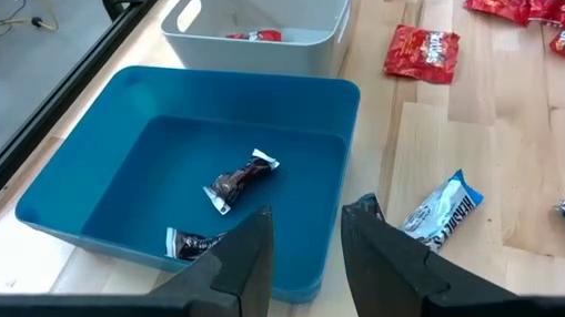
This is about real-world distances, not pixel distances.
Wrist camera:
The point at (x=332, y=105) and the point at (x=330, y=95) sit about 11 mm from each other.
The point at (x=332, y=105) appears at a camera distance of 335 mm.
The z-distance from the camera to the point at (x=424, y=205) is 298 mm.
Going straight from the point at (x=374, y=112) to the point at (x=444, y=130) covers 69 mm.
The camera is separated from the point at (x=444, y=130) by 349 mm.
